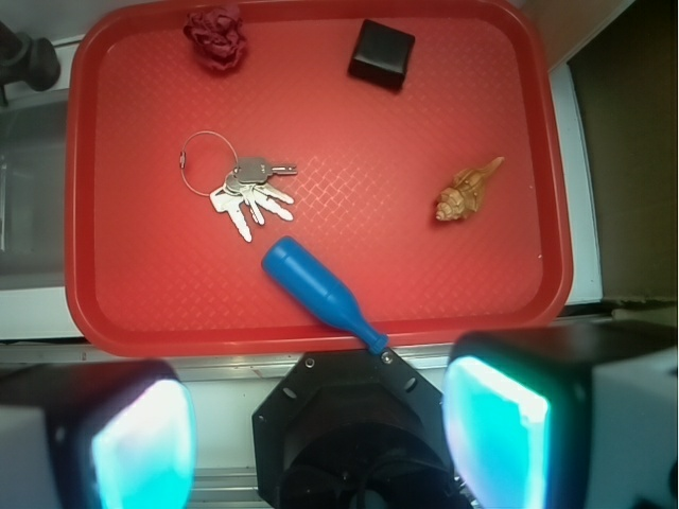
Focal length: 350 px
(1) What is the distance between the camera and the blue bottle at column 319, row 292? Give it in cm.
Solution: Around 26.0 centimeters.
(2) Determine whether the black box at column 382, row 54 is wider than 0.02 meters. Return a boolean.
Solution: True
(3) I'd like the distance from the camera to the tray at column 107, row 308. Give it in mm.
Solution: Around 288 millimeters.
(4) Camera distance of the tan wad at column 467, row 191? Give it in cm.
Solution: Around 26.5 centimeters.
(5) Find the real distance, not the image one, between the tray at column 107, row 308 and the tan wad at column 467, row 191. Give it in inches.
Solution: Around 12.1 inches.
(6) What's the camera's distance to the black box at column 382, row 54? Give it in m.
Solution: Around 0.288 meters.
